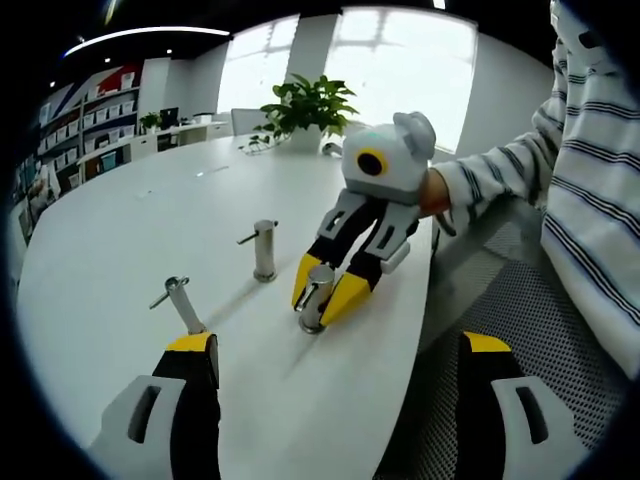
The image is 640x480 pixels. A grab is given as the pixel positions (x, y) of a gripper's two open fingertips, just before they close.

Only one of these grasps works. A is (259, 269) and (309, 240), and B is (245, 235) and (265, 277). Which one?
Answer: B

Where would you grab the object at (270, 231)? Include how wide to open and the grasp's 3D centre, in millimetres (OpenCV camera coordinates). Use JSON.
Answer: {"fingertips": [[221, 260], [293, 245]], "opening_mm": 78, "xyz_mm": [-76, 8, 203]}

